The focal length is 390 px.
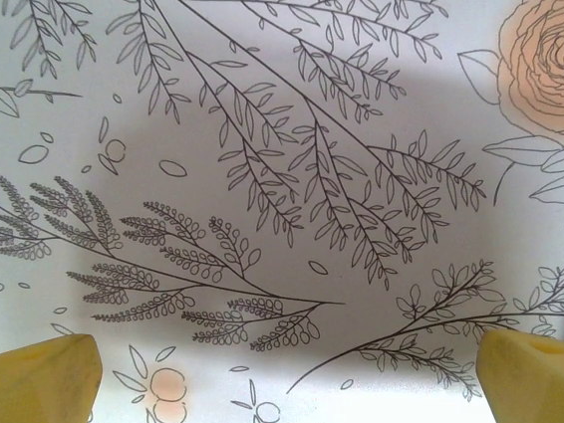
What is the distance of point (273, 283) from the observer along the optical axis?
0.106m

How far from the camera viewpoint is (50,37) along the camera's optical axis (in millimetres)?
104

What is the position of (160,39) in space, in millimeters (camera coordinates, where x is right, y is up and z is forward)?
(-32, 46, 102)

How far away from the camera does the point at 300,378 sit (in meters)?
0.108

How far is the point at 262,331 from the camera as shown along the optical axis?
108mm

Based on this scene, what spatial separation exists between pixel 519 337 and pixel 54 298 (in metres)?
0.120

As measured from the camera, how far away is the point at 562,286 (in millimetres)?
101

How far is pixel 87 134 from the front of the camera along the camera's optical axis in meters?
0.106

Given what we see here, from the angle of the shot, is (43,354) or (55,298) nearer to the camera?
(43,354)

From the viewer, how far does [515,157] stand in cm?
9.9

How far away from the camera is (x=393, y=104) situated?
10.0 cm

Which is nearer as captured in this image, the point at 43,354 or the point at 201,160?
the point at 43,354

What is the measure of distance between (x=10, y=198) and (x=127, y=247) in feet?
0.119

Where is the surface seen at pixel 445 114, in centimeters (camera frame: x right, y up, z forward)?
(4.2, 2.5, 9.9)

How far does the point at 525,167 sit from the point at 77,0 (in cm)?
12.6

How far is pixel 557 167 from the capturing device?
9.9 centimetres

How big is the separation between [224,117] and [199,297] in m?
0.049

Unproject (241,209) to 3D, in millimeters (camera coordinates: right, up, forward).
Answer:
(-11, 1, 105)

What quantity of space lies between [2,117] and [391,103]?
10.6 cm

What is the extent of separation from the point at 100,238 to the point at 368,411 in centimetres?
8.9

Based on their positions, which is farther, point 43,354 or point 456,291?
point 456,291
